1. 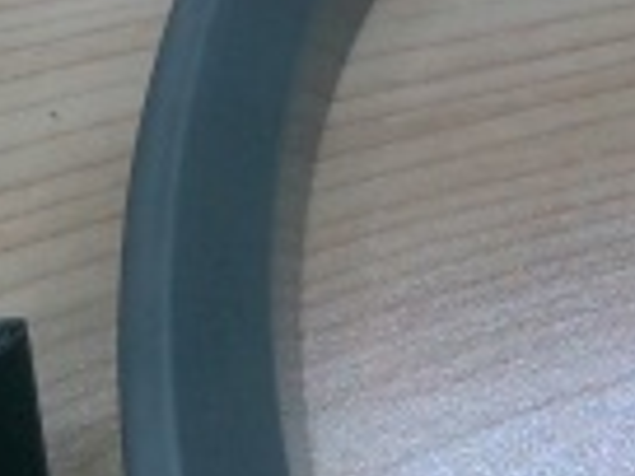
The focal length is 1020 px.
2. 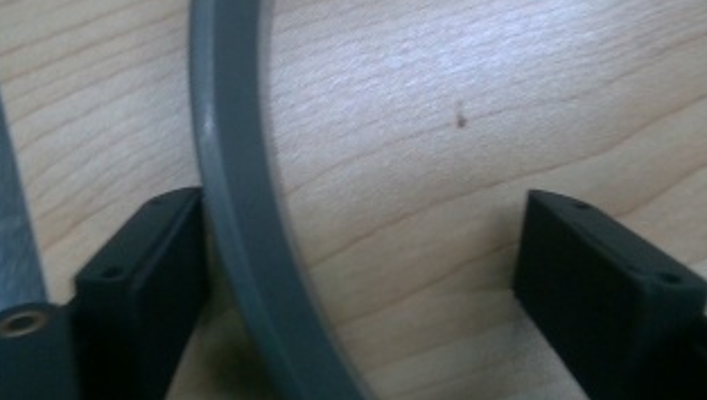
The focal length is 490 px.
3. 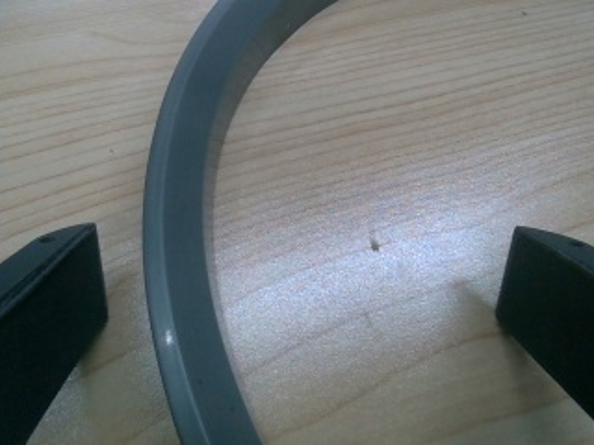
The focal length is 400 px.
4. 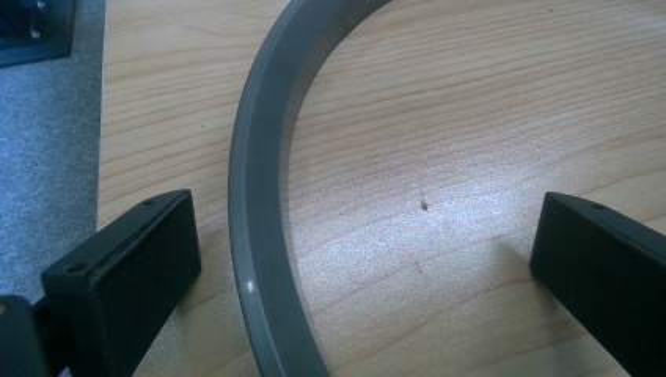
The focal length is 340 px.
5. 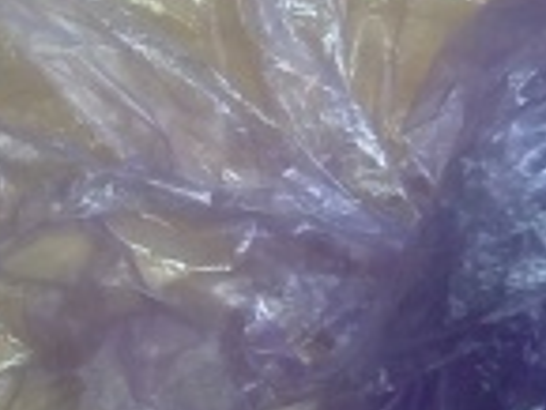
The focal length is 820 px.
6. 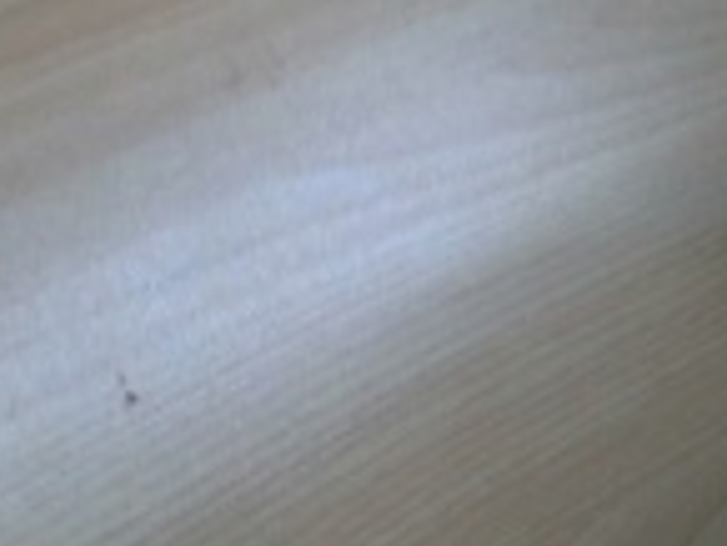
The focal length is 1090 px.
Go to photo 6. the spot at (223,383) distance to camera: 226 mm
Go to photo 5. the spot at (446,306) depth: 81 mm
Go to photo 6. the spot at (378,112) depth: 259 mm
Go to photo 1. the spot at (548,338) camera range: 104 mm
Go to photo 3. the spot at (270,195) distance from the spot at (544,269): 64 mm
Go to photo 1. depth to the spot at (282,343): 85 mm
